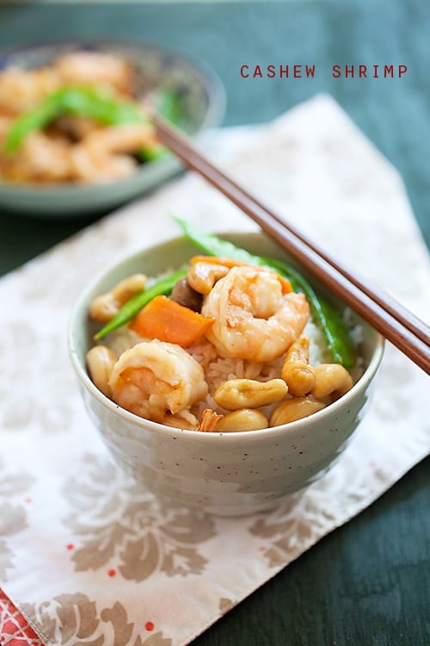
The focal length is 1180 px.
(1) What's the spatial distance between the ceramic bowl located at (218, 453) and the cooked shrimp located at (254, 314)?
Solution: Just about 5.7 centimetres.
(2) Which lies at a shorter distance from the camera: pixel (41, 316) or the bowl of rice located at (218, 382)?
Solution: the bowl of rice located at (218, 382)
(3) Depth to the cooked shrimp located at (254, 314), please.
Solution: Roughly 43.3 centimetres.
